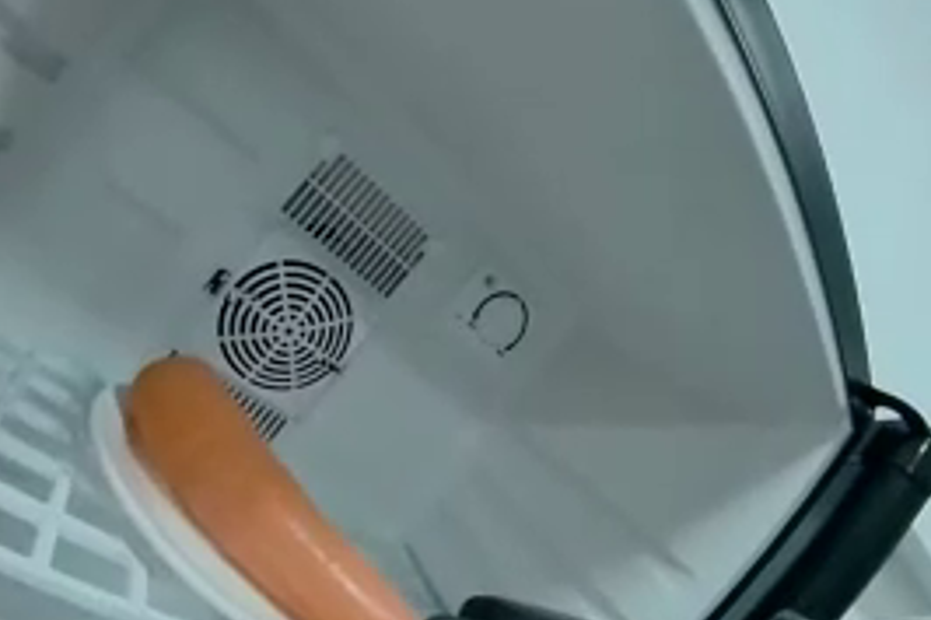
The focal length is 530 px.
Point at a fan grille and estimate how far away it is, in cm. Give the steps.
Position in the image: (288, 317)
Opposite edges: (218, 325), (355, 325)
Span in pixels = 355 - 218 = 137 px
Real span ~ 8.4 cm
Distance = focal length * real span / span in pixels = 530 * 8.4 / 137 = 32.5 cm
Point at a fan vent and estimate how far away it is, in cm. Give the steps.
Position in the image: (341, 204)
Opposite edges: (308, 179), (412, 268)
Span in pixels = sqrt((412 - 308)**2 + (268 - 179)**2) = 137 px
Real span ~ 8.5 cm
Distance = focal length * real span / span in pixels = 530 * 8.5 / 137 = 32.9 cm
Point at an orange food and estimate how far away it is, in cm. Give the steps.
Position in the image: (194, 436)
Opposite edges: (225, 551), (300, 488)
Span in pixels = sqrt((300 - 225)**2 + (551 - 488)**2) = 98 px
Real span ~ 4.1 cm
Distance = focal length * real span / span in pixels = 530 * 4.1 / 98 = 22.2 cm
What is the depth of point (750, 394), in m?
0.251
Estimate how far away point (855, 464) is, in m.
0.219
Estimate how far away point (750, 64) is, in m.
0.117
